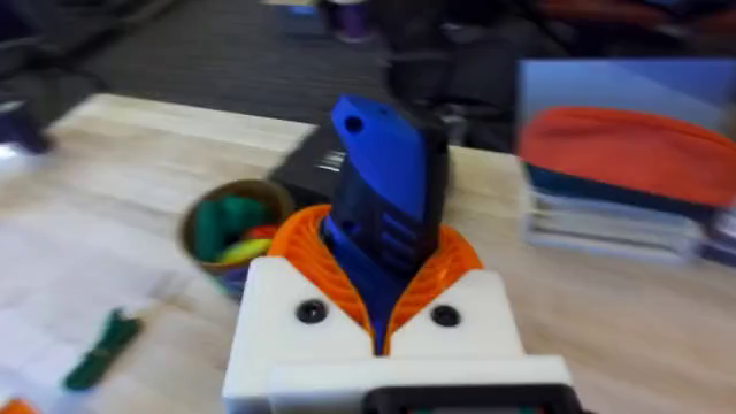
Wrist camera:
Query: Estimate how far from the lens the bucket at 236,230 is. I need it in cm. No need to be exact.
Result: The bucket at 236,230 sits about 53 cm away.
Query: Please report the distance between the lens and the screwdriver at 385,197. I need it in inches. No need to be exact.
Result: Approximately 6 in.
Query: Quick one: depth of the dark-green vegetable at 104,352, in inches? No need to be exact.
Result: The depth is 19 in.
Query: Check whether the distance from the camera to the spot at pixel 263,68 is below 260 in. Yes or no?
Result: Yes
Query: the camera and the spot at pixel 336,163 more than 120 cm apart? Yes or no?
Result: No
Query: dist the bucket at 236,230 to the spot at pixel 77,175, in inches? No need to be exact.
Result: They're about 18 in apart.
